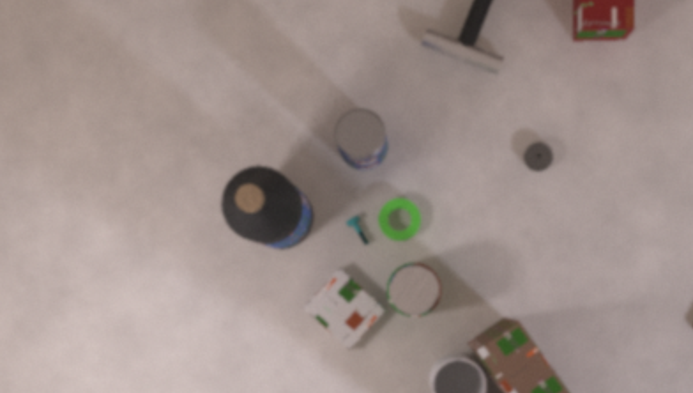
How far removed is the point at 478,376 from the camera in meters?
1.48

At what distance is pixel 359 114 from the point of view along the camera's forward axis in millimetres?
1401

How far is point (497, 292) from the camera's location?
1.49 m

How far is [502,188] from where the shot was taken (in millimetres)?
1505

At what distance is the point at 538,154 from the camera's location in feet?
4.93

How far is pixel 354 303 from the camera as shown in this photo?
147.6 centimetres

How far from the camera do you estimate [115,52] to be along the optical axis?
155.2 centimetres

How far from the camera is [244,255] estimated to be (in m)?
1.52

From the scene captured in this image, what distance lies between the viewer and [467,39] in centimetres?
149.9
